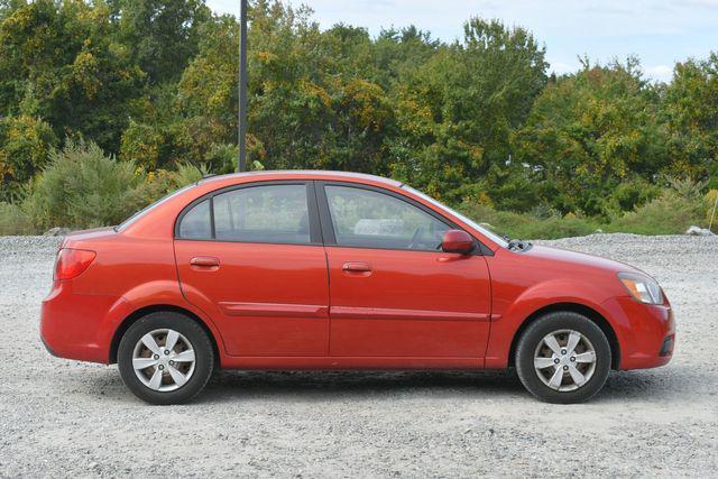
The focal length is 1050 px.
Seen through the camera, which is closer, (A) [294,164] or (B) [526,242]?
(B) [526,242]

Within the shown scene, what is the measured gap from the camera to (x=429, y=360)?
23.6ft

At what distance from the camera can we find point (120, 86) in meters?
45.4

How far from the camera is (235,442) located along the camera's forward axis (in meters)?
6.09

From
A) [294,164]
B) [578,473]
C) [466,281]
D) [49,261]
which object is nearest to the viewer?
[578,473]

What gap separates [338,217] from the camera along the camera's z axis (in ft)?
24.0

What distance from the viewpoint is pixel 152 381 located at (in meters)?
7.04

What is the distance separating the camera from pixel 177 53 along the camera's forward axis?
5369cm

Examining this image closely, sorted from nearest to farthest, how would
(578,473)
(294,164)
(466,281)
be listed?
(578,473) < (466,281) < (294,164)

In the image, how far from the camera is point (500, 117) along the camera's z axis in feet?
144

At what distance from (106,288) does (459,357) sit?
8.01 feet

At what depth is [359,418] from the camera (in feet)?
22.1

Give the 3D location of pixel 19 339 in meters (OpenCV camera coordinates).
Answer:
(-3.14, 0.93, 9.74)

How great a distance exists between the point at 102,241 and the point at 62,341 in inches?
28.7

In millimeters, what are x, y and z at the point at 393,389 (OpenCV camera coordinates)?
(251, 1102, 7711)

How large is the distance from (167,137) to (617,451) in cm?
3682

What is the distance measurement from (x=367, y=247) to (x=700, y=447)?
2.50 metres

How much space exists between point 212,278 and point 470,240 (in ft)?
5.79

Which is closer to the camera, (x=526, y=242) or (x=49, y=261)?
(x=526, y=242)

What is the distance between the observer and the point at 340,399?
737 centimetres

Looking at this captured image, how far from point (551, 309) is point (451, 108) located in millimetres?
36573

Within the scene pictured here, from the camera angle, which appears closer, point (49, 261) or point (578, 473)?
point (578, 473)

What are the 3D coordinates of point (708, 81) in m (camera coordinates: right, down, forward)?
(14.40, -6.52, 43.31)
